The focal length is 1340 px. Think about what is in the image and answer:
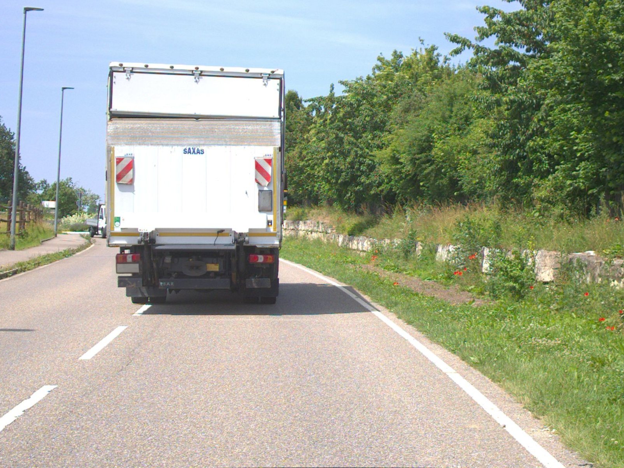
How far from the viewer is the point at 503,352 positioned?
13881 mm

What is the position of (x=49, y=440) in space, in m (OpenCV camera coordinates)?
(-1.73, 1.35, 8.81)

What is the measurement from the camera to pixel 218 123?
1888 cm

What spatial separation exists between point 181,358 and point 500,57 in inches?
840

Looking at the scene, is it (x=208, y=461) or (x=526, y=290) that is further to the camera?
(x=526, y=290)

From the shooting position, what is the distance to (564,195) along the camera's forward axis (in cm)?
3014

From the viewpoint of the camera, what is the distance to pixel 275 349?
48.3ft

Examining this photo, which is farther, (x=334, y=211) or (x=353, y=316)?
(x=334, y=211)

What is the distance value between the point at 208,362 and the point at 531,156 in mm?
21086

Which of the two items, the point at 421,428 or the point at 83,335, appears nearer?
the point at 421,428

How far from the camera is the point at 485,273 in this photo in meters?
28.8

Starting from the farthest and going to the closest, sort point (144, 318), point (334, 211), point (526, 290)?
point (334, 211) > point (526, 290) > point (144, 318)

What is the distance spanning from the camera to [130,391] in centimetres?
1120

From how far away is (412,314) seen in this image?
19.3 metres

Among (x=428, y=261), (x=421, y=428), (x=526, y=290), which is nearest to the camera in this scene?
(x=421, y=428)

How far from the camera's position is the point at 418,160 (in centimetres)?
4693

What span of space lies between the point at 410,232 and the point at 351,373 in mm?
31276

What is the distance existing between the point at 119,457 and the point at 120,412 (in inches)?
73.6

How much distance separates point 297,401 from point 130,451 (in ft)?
8.44

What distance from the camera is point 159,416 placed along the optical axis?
9.94 m

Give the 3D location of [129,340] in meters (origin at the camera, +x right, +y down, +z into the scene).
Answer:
(-2.10, 1.22, 15.44)

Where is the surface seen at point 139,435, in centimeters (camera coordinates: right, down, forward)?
(-117, 137, 913)

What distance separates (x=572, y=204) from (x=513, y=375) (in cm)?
1825
